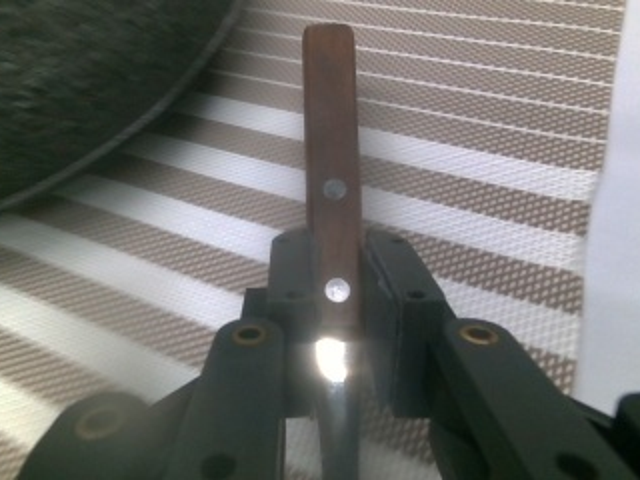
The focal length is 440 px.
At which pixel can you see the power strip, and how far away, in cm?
I don't see any power strip in this image.
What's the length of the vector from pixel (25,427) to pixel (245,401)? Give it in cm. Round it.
~9 cm.
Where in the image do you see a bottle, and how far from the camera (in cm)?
I don't see a bottle.
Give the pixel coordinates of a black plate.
(3,91)
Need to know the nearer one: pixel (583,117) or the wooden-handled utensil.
The wooden-handled utensil.
